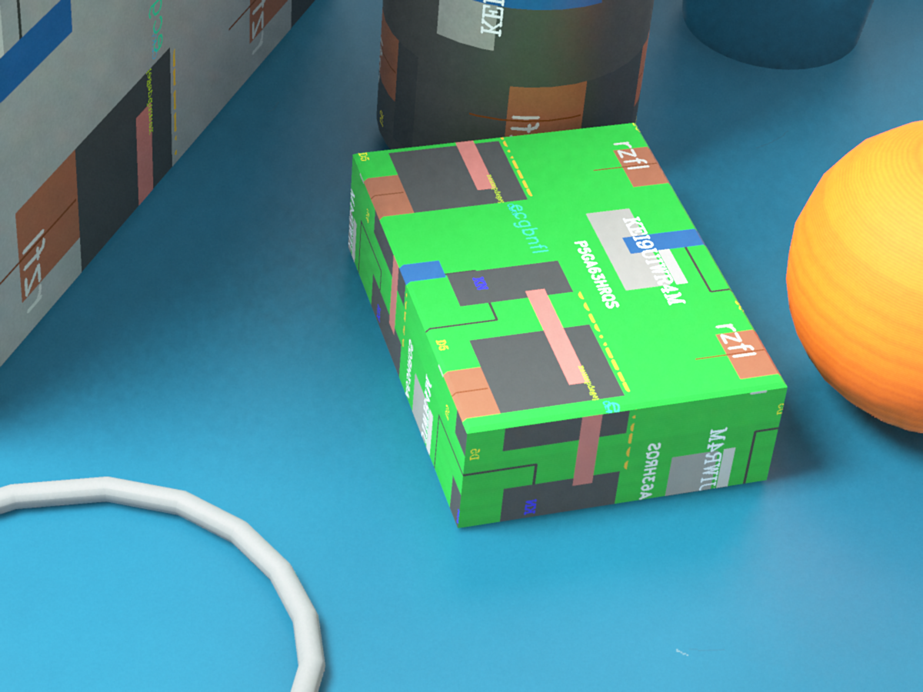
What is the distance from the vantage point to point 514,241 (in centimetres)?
46.1

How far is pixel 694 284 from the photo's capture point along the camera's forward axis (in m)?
0.455

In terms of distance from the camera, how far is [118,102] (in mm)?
477

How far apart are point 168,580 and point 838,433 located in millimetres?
145

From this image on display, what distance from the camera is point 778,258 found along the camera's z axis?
508 mm

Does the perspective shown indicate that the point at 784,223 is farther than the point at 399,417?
Yes

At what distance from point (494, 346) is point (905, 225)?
8.4 centimetres

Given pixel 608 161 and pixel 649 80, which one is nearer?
pixel 608 161

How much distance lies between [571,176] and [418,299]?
0.055 m

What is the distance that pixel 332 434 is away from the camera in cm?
45.3

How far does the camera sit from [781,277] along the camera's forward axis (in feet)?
1.650

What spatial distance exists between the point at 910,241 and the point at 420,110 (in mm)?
126

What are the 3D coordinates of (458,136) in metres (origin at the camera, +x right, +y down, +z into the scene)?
(-0.001, -0.048, 0.500)

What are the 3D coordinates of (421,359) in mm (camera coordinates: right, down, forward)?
(-8, 3, 445)

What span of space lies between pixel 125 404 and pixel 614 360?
4.02 inches

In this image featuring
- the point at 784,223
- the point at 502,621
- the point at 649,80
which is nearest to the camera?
the point at 502,621

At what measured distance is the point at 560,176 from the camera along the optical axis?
0.480 metres

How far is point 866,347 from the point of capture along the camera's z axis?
1.430ft

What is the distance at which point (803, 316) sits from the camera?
0.450m

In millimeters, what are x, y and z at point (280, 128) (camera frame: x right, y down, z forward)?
(-44, -53, 533)

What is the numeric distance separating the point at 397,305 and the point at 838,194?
9.3 centimetres

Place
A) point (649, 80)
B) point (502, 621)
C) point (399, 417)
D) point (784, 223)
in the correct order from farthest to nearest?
point (649, 80) → point (784, 223) → point (399, 417) → point (502, 621)

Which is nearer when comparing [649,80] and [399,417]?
[399,417]
